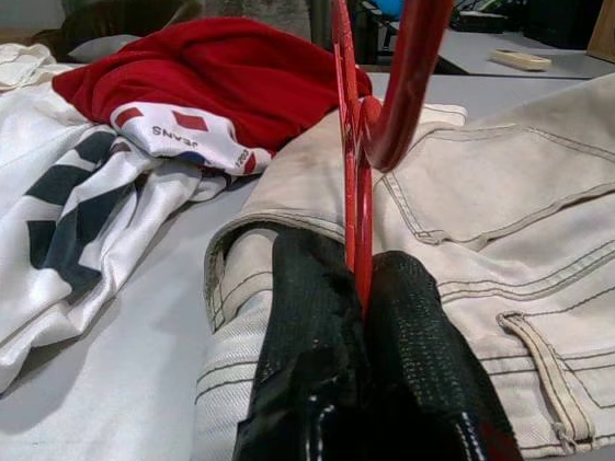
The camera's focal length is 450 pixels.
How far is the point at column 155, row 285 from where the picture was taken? 9 inches
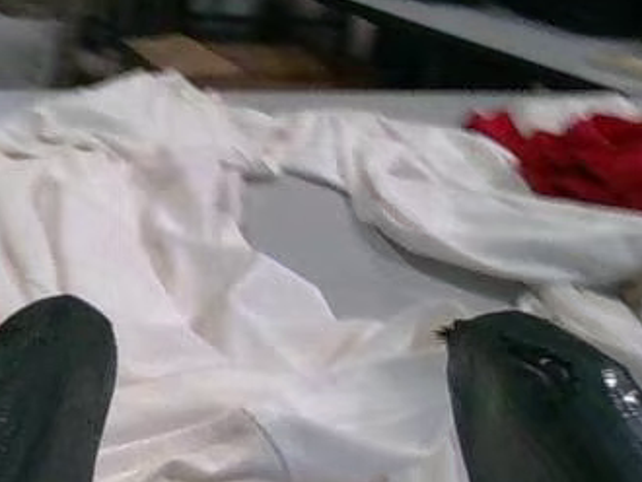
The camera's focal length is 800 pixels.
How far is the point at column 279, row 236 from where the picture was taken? 17 inches
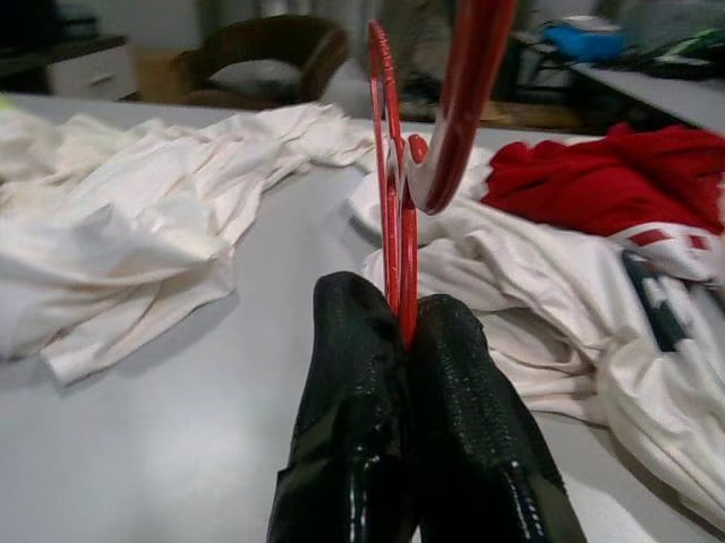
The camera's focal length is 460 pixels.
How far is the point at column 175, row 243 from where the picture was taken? 11 inches
